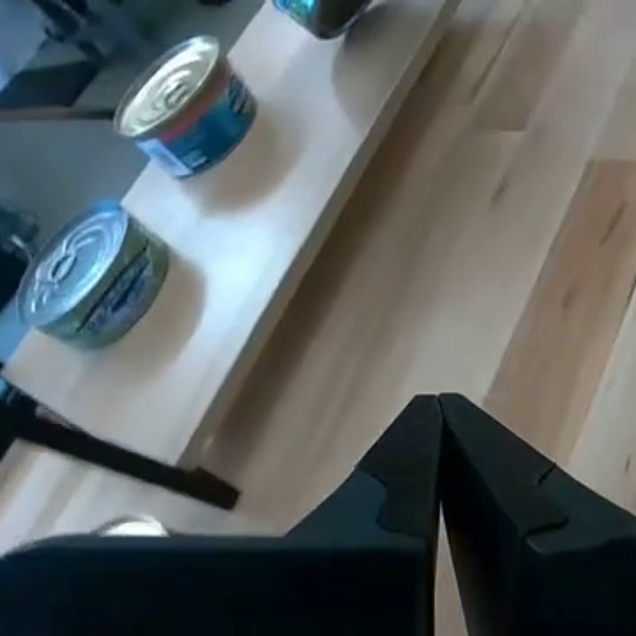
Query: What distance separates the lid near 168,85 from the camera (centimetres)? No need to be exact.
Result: 37 cm
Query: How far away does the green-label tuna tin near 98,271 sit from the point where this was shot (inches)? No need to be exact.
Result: 12 in
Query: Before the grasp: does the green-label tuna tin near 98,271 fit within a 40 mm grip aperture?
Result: no
